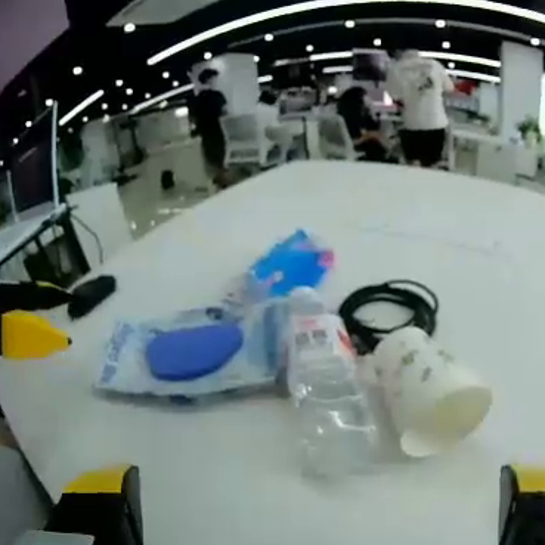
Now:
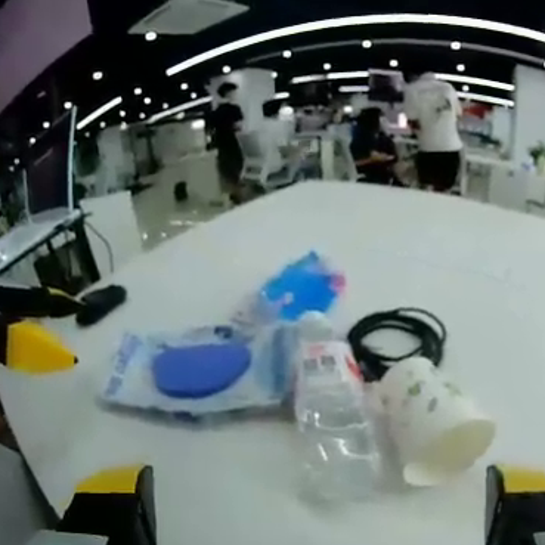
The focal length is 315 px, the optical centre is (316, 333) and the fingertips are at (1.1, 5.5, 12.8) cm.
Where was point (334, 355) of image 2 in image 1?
[325, 328]
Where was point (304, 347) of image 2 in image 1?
[295, 322]
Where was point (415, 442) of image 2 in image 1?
[411, 411]
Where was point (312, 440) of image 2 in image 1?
[307, 415]
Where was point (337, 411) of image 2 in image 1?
[330, 384]
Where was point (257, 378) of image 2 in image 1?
[250, 357]
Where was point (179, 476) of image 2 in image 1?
[174, 459]
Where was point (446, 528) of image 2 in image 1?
[447, 497]
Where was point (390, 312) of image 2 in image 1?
[381, 285]
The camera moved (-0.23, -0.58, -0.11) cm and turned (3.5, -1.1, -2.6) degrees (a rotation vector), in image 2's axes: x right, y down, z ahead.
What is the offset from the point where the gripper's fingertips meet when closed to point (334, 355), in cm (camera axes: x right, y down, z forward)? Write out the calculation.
In image 1: (325, 328)
Lens distortion: small
Corrected for the turn = (325, 328) rotated by (-3.5, 1.1, 2.6) degrees = (331, 348)
Parallax in y = 348 - 355 = -7 px, too small to triangulate
Estimated depth ≈ 24.0 cm
Right of the camera = (x - centre x) * depth / focal length = (334 - 316) * 24.0 / 315 = 1.4 cm
Down from the camera = (y - centre y) * depth / focal length = (355 - 333) * 24.0 / 315 = 1.7 cm
From the fingertips = (right, down, depth) - fingertips = (1.4, 1.7, 24.0) - (1.1, 5.5, 12.8) = (0.3, -3.8, 11.2) cm
Between the fingers? no
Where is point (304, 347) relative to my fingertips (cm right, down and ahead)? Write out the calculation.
In image 1: (295, 322)
Lens distortion: small
Corrected for the turn = (295, 322) rotated by (-3.5, 1.1, 2.6) degrees = (301, 340)
Parallax in y = 340 - 347 = -7 px, too small to triangulate
Estimated depth ≈ 25.1 cm
Right of the camera = (x - centre x) * depth / focal length = (304 - 316) * 25.1 / 315 = -1.0 cm
Down from the camera = (y - centre y) * depth / focal length = (347 - 333) * 25.1 / 315 = 1.1 cm
From the fingertips = (right, down, depth) - fingertips = (-1.0, 1.1, 25.1) - (1.1, 5.5, 12.8) = (-2.1, -4.4, 12.3) cm
Between the fingers? no
